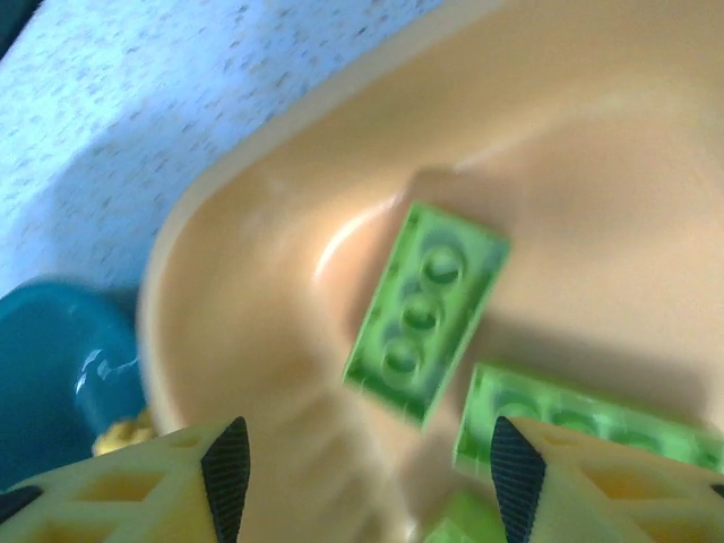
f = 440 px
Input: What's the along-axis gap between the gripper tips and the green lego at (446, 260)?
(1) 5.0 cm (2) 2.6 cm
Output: (1) 5.0 cm
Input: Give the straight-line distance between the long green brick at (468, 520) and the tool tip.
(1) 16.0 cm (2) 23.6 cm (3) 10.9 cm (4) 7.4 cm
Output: (4) 7.4 cm
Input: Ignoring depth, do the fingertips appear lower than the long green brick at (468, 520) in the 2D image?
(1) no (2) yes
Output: (1) no
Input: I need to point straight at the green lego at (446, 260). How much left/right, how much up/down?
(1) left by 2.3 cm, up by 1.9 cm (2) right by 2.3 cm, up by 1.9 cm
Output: (2) right by 2.3 cm, up by 1.9 cm
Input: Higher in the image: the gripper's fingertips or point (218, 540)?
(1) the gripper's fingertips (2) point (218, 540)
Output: (1) the gripper's fingertips
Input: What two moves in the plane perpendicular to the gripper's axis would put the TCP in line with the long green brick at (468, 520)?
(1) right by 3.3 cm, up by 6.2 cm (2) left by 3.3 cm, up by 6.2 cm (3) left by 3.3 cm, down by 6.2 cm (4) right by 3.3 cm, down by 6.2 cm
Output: (4) right by 3.3 cm, down by 6.2 cm
